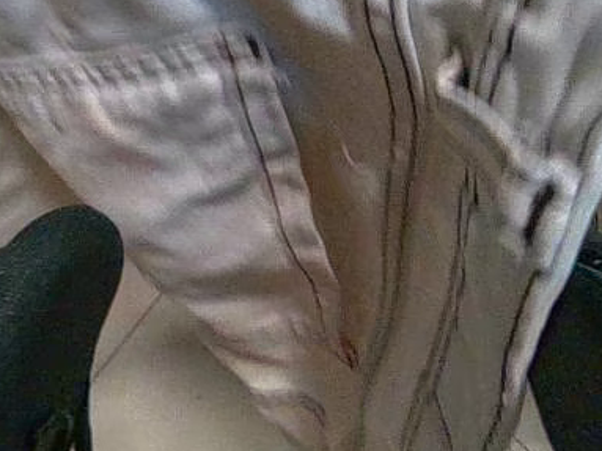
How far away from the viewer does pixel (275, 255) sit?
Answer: 20.6 cm.
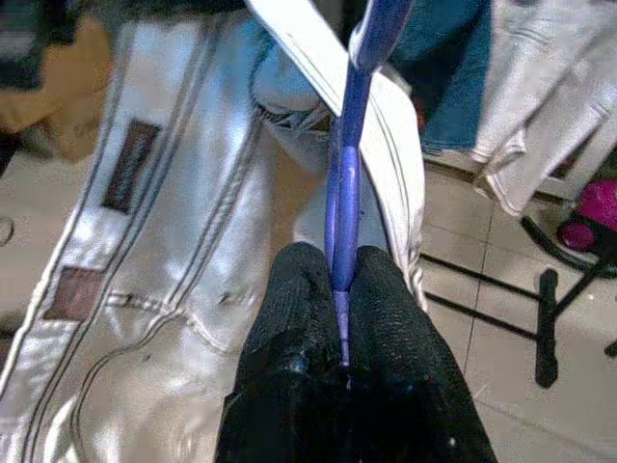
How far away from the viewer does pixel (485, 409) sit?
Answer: 83.7 cm.
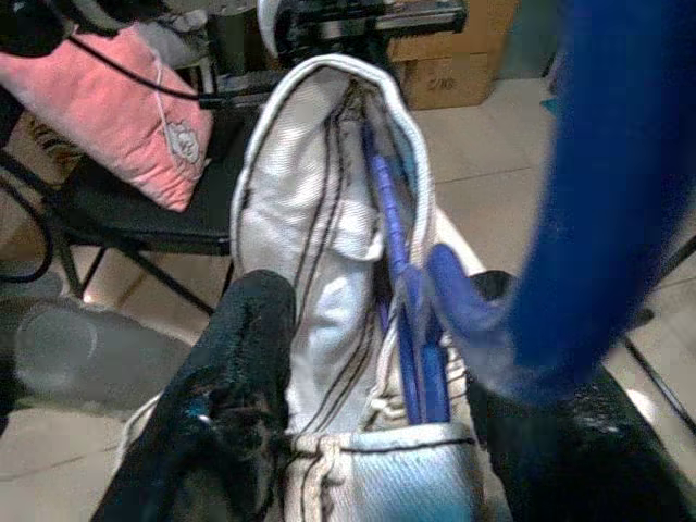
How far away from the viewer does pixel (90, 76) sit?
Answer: 64.4 cm.
